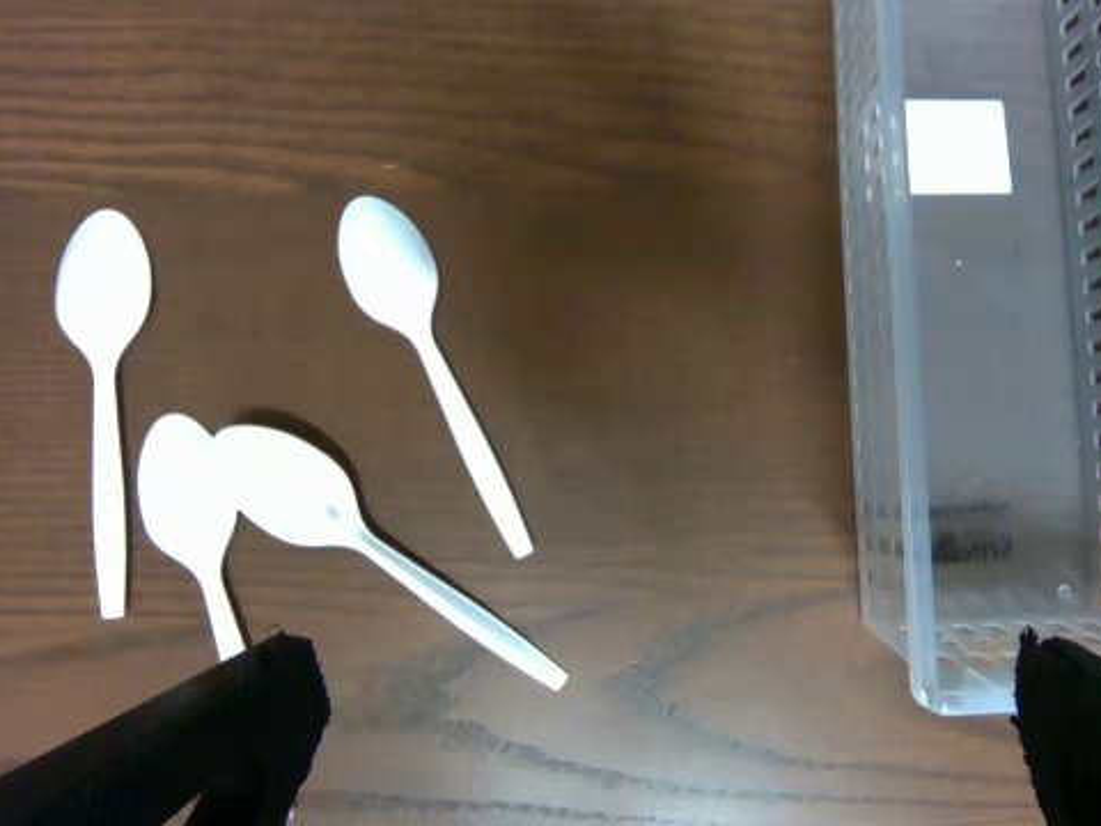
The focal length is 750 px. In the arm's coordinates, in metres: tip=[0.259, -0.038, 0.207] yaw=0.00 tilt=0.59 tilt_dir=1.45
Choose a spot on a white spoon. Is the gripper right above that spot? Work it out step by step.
White spoon: pixel (285, 480)
Going straight down, the gripper lands at: (616, 561)
Offset right in the image ≈ -0.134 m
Offset up in the image ≈ 0.032 m
Image right, in the arm's axes = (cos(yaw), sin(yaw)) = (cos(0.00), sin(0.00)) = (1.000, 0.000)
Image up, in the arm's axes = (-sin(yaw), cos(yaw)) = (0.000, 1.000)
Move = offset right · image right + offset up · image up = -0.134 · (1.000, 0.000) + 0.032 · (0.000, 1.000) = (-0.134, 0.032) m
New position = tip + move = (0.259, -0.038) + (-0.134, 0.032) = (0.125, -0.006) m
Distance to move = √((-0.134)² + 0.032²) = 0.138 m
Lined up (within 0.02 m)? 0.138 ≥ 0.02, so no
